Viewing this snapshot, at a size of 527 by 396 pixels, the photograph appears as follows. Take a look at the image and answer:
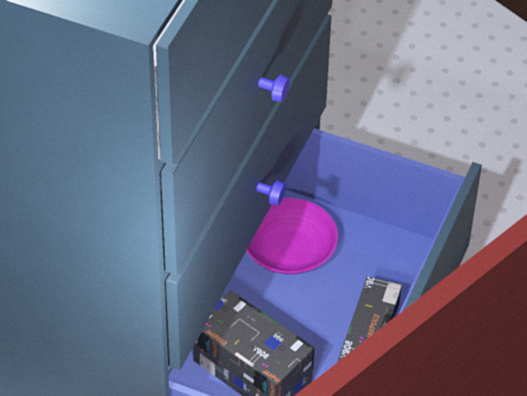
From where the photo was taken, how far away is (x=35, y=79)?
5.378ft

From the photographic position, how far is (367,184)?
2.234m

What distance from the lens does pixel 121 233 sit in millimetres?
1760

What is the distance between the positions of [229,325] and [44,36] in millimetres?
588

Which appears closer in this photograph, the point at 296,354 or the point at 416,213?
the point at 296,354

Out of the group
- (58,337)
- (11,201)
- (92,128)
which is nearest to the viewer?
(92,128)

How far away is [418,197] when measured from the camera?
221.3cm

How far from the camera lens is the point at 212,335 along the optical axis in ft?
6.793

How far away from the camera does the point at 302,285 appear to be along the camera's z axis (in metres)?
2.209

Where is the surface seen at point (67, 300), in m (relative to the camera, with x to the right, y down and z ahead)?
(-0.203, 0.107, 1.888)

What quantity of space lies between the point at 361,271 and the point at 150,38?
74.5 cm

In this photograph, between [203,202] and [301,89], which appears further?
[301,89]

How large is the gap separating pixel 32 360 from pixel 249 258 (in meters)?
0.345

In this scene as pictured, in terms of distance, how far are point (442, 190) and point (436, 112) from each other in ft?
0.823

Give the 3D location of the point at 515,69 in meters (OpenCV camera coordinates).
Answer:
(0.342, -0.174, 2.466)

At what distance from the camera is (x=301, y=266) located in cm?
222.0

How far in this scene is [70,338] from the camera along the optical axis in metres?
1.941

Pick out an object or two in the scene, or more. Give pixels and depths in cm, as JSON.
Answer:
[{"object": "bowl", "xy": [294, 238], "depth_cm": 225.1}]
